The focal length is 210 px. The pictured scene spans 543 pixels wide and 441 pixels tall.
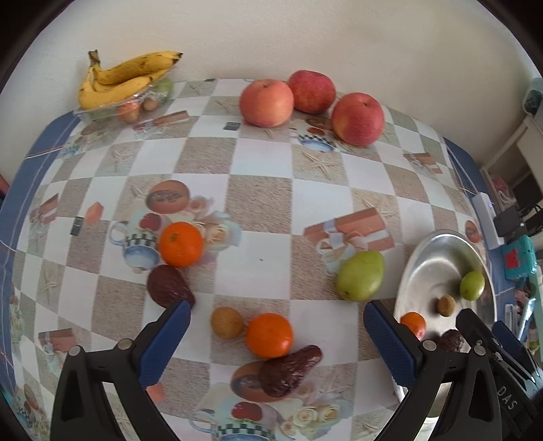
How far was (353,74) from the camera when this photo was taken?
278 mm

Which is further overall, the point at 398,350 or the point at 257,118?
the point at 257,118

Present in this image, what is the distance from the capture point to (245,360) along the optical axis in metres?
0.15

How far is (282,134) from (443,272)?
27.6 centimetres

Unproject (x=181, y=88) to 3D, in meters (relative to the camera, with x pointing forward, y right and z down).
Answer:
(0.283, -0.174, -0.278)

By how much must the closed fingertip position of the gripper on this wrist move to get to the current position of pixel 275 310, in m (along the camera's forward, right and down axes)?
(0.040, 0.001, 0.026)

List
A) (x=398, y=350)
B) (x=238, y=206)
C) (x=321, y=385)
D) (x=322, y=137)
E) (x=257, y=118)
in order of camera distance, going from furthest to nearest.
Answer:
(x=322, y=137), (x=257, y=118), (x=238, y=206), (x=321, y=385), (x=398, y=350)

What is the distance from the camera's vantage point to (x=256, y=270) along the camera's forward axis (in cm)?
18.1

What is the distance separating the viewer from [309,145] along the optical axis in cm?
24.2

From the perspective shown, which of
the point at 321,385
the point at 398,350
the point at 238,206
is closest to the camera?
the point at 398,350

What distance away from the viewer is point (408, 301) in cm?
18.3

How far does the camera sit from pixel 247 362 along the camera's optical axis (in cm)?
15.0

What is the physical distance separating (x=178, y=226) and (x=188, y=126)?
171 millimetres

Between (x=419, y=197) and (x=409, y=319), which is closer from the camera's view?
(x=409, y=319)

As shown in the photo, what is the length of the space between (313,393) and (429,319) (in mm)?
154

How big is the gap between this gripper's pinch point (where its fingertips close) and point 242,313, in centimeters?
5.3

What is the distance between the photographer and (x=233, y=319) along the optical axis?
14.5 centimetres

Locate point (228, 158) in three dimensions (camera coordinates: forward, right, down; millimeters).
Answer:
(217, -52, -90)

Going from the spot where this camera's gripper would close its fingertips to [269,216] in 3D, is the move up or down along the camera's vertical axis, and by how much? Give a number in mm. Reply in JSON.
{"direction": "up", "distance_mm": 56}

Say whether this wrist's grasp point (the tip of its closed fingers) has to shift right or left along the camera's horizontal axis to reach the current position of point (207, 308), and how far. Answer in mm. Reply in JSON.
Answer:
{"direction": "left", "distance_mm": 57}

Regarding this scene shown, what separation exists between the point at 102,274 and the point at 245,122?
259 millimetres

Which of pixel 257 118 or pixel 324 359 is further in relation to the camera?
pixel 257 118

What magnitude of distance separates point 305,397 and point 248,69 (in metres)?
0.48

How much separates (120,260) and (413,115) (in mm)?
573

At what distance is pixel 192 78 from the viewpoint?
0.29 meters

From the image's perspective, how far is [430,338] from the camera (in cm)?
17.1

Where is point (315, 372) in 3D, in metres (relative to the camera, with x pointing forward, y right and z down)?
(0.152, 0.035, 0.116)
